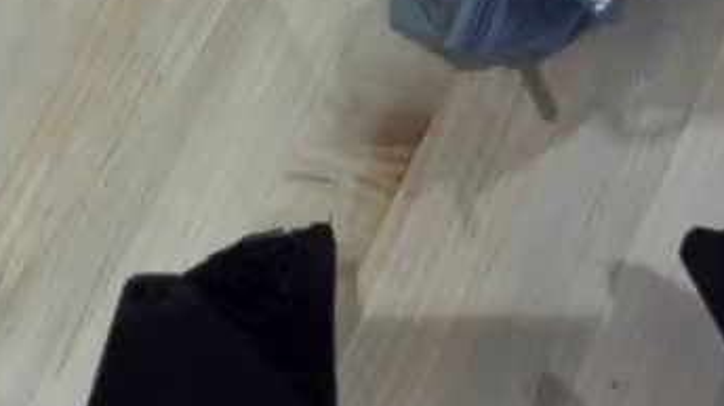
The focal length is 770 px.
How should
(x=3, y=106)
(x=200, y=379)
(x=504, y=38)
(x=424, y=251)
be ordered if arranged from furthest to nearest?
(x=3, y=106) > (x=424, y=251) > (x=504, y=38) > (x=200, y=379)

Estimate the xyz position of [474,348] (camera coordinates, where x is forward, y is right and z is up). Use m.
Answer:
(0.295, 0.043, -0.055)

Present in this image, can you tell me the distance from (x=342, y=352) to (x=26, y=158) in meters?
0.161

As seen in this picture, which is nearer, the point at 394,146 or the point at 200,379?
the point at 200,379

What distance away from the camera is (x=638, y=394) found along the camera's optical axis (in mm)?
286

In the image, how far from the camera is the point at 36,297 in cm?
31.5

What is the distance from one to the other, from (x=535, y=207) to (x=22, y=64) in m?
0.233

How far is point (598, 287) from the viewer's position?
29.5 cm

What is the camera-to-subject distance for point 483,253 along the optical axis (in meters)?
0.302

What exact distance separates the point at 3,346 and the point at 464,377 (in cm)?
18.7

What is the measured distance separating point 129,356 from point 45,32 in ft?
0.761

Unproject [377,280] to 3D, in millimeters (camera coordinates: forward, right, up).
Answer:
(303, 6, -31)

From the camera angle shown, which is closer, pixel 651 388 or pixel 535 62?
pixel 651 388

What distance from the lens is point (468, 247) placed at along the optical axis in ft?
0.994

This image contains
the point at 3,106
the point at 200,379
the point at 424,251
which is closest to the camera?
the point at 200,379

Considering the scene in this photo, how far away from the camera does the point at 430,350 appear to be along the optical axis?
0.296m

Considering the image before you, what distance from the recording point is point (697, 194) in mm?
299

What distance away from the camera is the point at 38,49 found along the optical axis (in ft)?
1.114

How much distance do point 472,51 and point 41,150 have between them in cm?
18.9

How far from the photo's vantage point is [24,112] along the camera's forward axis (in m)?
0.334

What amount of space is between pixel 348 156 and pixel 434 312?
0.072 m

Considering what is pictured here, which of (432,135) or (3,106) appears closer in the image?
(432,135)

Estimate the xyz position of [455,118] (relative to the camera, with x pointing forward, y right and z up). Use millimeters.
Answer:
(315, 38, 35)
